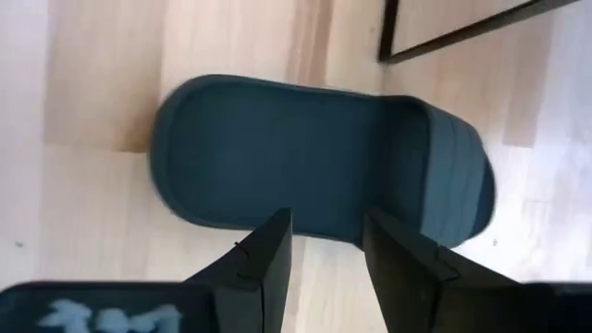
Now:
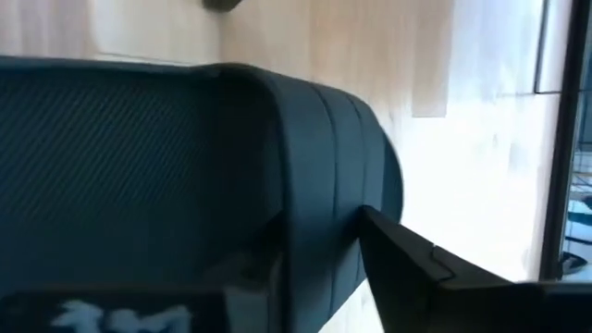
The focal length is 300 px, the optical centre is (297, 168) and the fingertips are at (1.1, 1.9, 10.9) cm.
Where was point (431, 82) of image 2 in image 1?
[523, 118]
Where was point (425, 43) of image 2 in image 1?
[522, 87]
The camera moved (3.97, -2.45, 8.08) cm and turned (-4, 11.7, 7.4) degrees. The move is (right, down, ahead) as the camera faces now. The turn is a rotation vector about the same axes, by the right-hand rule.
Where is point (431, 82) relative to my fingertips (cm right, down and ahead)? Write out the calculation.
In image 1: (523, 118)
Lens distortion: small
Corrected for the turn = (523, 118) rotated by (4, -11.7, -7.4) degrees = (433, 81)
Disparity in x = 433 - 431 = 2 px, too small to triangulate
Estimated depth ~ 22.7 cm
Right of the camera = (x - centre x) * depth / focal length = (431 - 297) * 22.7 / 300 = 10.1 cm
Down from the camera = (y - centre y) * depth / focal length = (82 - 168) * 22.7 / 300 = -6.5 cm
Offset = (right, down, depth) - fingertips = (10.1, -6.5, 22.7) - (1.1, 1.9, 10.9) = (9.0, -8.4, 11.8) cm
Would closing now pinch that exact spot? no
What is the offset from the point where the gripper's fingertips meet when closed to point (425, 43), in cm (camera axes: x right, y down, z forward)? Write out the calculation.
In image 1: (522, 87)
Lens distortion: small, but the point shifts too little to triangulate reliably
Estimated depth ~ 21.8 cm
Right of the camera ~ 9.4 cm
Down from the camera ~ -9.2 cm
Offset = (right, down, depth) - fingertips = (9.4, -9.2, 21.8) - (1.1, 1.9, 10.9) = (8.3, -11.1, 10.9) cm
Would closing now pinch that exact spot? no
